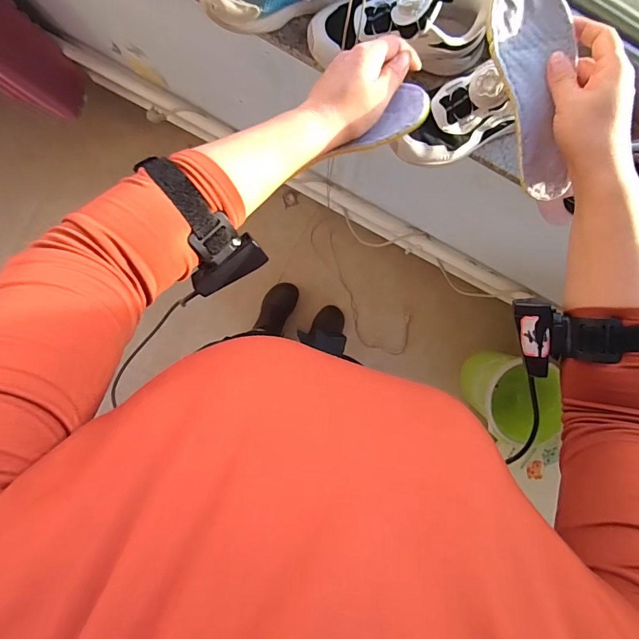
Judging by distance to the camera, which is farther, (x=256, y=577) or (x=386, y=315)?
(x=386, y=315)

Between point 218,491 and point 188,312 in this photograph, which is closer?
point 218,491

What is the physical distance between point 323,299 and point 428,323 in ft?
1.197

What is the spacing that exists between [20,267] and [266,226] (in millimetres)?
1104

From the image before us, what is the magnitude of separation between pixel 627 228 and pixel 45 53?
1258 mm

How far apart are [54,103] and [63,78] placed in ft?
0.295

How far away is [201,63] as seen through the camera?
903 millimetres

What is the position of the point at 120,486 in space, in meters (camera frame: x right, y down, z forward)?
(-0.078, 0.064, 0.169)

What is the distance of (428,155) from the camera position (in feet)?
1.453

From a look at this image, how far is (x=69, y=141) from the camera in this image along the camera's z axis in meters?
1.402

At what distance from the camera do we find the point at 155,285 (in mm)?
314

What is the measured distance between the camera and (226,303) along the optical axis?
133.0 cm

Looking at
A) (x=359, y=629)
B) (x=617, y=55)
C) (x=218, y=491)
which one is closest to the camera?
(x=359, y=629)

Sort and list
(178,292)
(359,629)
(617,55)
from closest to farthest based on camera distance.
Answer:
(359,629) < (617,55) < (178,292)

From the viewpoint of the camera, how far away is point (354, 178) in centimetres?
90.4

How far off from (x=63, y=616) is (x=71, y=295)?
158 millimetres

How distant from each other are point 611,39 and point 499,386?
120.1 centimetres

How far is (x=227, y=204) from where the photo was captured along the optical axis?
1.028 ft

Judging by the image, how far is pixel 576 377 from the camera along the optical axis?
1.080 feet

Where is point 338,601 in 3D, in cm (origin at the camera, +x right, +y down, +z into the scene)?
(0.8, 10.6, 16.2)

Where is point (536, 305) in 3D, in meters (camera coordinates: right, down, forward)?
(0.189, -0.013, 0.337)

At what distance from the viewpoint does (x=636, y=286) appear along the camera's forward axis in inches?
11.54
